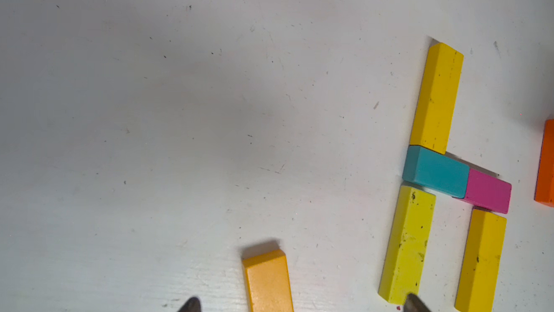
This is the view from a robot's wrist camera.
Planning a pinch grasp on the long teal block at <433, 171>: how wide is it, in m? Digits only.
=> 0.029
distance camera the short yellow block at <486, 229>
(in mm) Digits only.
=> 259
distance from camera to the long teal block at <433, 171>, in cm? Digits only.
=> 23.8
